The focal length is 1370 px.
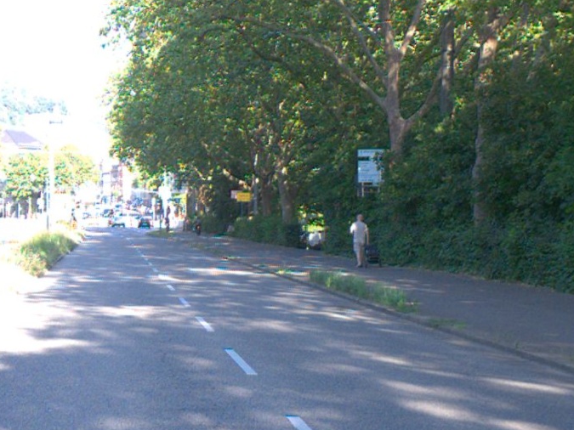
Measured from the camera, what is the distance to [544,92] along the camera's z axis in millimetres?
30835

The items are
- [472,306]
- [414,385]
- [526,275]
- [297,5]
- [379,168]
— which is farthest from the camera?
[297,5]

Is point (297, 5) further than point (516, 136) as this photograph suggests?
Yes

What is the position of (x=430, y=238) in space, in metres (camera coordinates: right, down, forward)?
(4.11, 0.63, 40.36)

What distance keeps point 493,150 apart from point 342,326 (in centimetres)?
1189

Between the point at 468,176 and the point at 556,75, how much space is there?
13.4 ft

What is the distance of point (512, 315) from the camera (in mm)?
23172

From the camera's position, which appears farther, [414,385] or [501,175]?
[501,175]

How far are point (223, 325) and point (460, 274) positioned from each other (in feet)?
52.4

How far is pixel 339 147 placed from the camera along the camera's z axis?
5644 centimetres

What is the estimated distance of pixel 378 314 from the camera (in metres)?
26.0

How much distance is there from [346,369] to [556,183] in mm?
14577

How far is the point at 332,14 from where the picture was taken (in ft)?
177

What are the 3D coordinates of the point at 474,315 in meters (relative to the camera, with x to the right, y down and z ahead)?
(3.10, 1.61, 23.48)

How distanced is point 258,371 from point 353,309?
12294 mm

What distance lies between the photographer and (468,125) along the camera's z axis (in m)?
40.6

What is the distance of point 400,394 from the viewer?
1330 centimetres

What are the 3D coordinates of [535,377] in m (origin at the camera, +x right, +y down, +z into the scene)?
(2.66, 1.68, 15.30)

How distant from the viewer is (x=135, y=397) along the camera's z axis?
40.7 feet

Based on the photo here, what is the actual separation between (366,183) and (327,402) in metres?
39.7

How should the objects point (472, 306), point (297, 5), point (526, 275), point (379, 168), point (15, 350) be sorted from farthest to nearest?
point (297, 5)
point (379, 168)
point (526, 275)
point (472, 306)
point (15, 350)

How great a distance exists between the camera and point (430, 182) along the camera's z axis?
41099 millimetres
